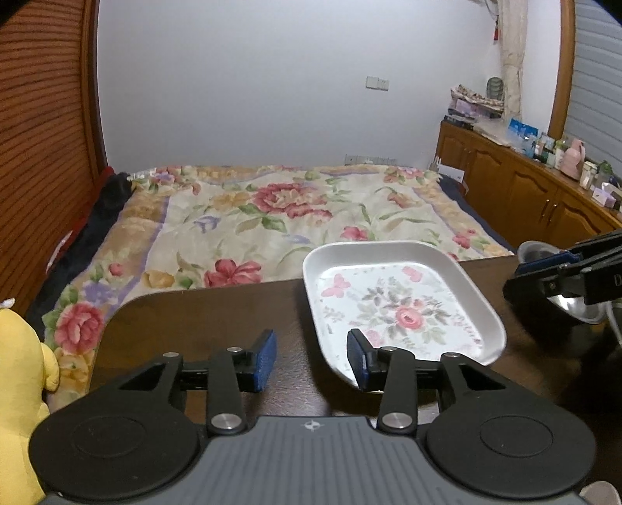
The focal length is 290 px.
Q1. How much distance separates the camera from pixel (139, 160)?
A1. That's 157.7cm.

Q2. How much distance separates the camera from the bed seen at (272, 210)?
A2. That's 89.1cm.

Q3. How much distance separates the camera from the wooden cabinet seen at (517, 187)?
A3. That's 128.1cm.

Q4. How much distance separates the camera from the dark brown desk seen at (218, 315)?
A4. That's 20.9cm.

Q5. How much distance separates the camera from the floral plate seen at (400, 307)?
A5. That's 22.3cm.

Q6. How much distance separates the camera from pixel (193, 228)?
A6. That's 76.5cm.

